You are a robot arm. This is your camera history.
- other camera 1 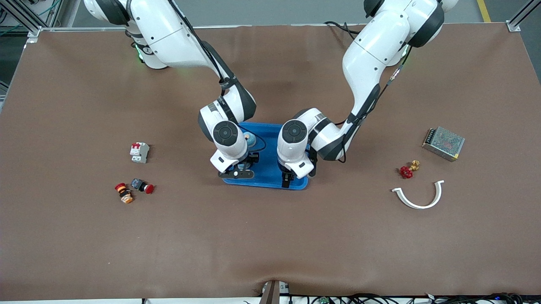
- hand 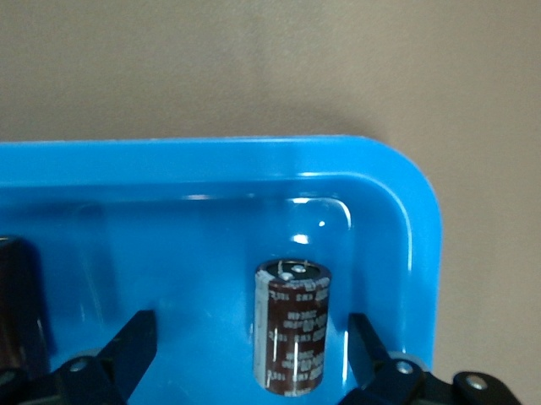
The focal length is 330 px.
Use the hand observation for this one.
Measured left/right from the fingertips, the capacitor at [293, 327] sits 0.02 m to the right.
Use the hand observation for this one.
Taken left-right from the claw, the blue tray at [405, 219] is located 0.06 m to the right.
